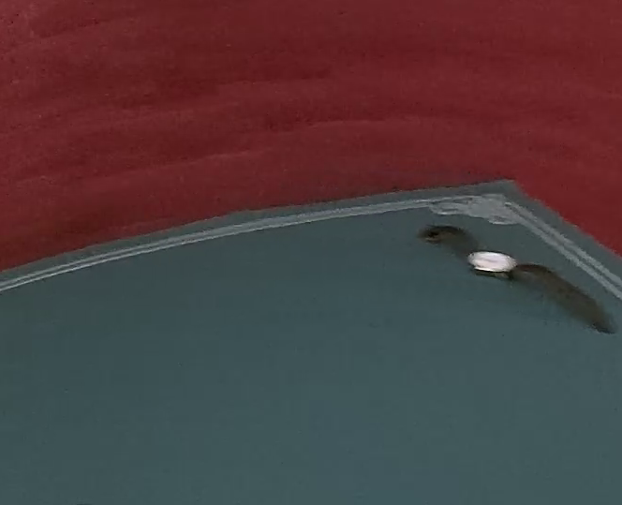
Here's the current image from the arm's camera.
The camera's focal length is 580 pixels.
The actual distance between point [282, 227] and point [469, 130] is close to 21.5 centimeters.
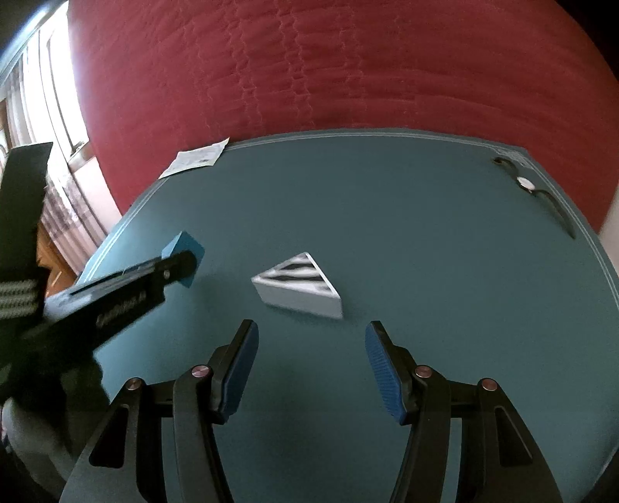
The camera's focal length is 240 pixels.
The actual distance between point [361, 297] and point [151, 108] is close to 60.2 centimeters.
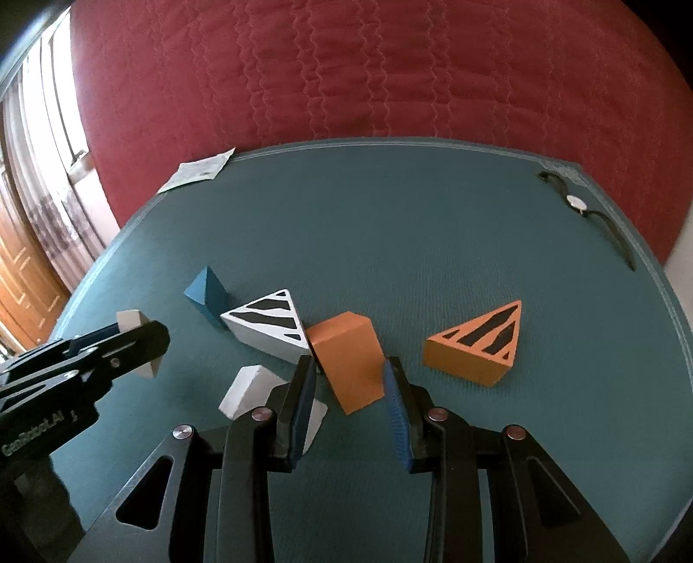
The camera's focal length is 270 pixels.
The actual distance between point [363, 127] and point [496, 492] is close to 44.7 centimeters.
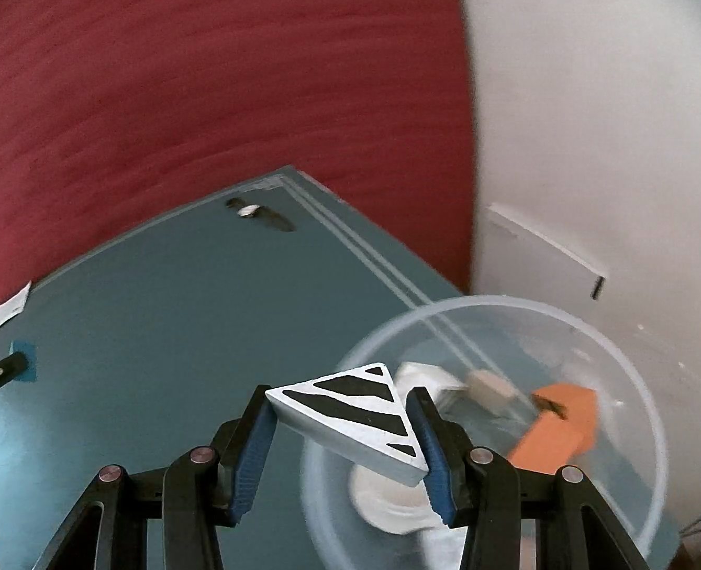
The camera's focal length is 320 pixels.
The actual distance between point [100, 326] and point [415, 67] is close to 77.1 centimeters.
